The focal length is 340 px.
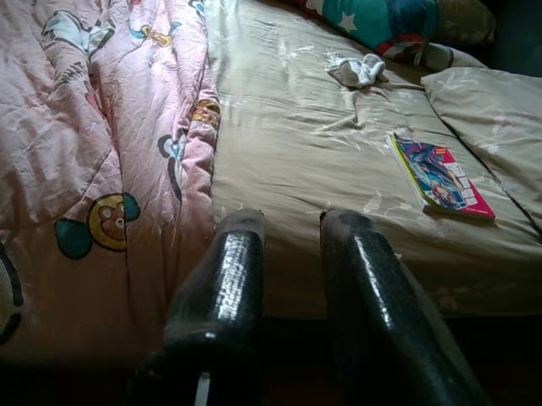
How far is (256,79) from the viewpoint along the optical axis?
849mm

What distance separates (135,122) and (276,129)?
0.924 feet

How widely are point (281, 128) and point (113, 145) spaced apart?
1.123 ft

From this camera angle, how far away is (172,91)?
0.677 metres

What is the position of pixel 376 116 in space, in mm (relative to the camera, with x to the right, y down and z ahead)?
(285, -216, 879)

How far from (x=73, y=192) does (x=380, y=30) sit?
37.76 inches

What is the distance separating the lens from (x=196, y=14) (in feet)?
2.963

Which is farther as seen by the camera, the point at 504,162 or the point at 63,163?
the point at 504,162

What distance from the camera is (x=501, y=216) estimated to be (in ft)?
2.209

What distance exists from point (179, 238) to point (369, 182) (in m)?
0.390

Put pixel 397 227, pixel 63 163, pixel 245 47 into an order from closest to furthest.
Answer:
pixel 63 163 < pixel 397 227 < pixel 245 47

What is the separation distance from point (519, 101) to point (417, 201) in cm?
51.2

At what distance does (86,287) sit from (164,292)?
0.348 feet

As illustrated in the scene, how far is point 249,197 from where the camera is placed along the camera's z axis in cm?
54.7

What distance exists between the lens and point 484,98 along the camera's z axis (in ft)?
2.941

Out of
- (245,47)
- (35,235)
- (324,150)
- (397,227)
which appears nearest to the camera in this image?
(35,235)

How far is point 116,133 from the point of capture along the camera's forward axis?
0.555m

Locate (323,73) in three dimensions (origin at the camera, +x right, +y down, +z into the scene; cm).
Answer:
(16.0, -35.4, 94.9)

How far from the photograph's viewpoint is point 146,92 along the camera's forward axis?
2.112 ft

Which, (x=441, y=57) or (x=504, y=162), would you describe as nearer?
(x=504, y=162)

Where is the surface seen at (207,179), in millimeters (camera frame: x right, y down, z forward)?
(-95, -31, 545)

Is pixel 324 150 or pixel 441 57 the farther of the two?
pixel 441 57

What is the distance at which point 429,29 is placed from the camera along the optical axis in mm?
1003
